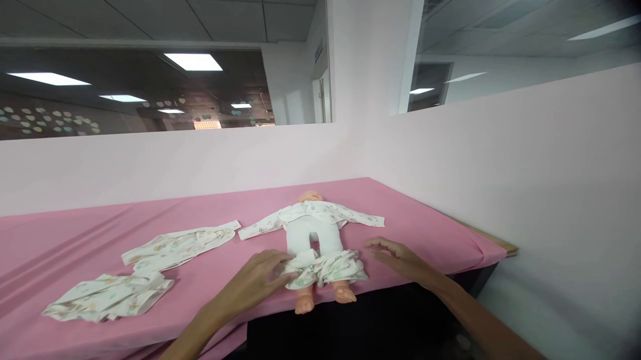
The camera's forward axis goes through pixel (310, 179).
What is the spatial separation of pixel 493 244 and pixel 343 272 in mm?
464

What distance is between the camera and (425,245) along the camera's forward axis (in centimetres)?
44.1

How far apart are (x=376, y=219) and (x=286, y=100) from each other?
6.811ft

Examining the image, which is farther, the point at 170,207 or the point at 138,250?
the point at 170,207

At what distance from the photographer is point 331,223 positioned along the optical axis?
0.471 meters

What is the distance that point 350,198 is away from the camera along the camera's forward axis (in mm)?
830

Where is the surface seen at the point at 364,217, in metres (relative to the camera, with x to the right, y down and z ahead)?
(0.191, 0.177, 0.563)

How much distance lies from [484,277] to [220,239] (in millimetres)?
861

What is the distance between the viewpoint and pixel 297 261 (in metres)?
0.342

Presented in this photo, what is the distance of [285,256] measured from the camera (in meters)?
0.326

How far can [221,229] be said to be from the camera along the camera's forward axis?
0.576 m

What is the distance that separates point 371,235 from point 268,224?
34.7cm

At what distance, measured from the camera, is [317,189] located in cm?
99.0

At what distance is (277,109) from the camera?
6.589 ft

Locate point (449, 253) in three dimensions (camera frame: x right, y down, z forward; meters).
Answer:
(0.364, 0.257, 0.419)

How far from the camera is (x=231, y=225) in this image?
0.619 metres

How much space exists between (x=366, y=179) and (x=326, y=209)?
1.997 feet

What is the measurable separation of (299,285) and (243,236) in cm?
30.7

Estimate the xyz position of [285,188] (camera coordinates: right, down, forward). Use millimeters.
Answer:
(-160, 76, 1050)
